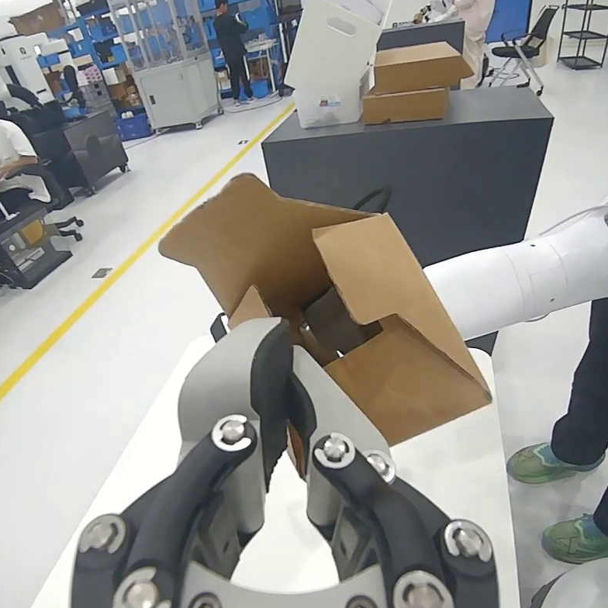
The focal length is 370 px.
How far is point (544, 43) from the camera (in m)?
4.061
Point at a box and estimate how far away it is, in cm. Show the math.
Location: (417, 105)
Edges: (364, 108), (447, 104)
Span in the image = sqrt((447 - 364)^2 + (108 - 104)^2) = 83 px
Real span ≈ 21.1 cm
Distance = focal length * real span / span in the image = 370 * 21.1 / 83 = 94.1 cm
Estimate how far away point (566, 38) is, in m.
4.874
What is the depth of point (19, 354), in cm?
209.0
